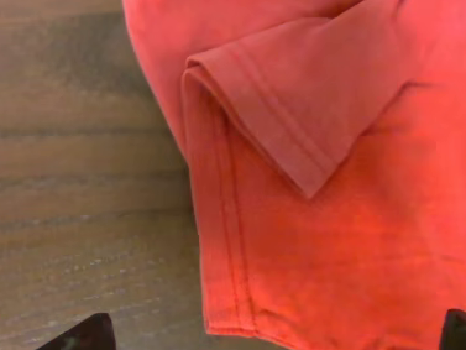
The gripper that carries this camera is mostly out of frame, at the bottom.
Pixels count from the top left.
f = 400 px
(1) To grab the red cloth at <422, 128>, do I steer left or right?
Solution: right
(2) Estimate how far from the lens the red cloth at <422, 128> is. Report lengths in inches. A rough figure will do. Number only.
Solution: 7
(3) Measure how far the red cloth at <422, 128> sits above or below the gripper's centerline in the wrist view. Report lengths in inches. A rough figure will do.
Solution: up: 1
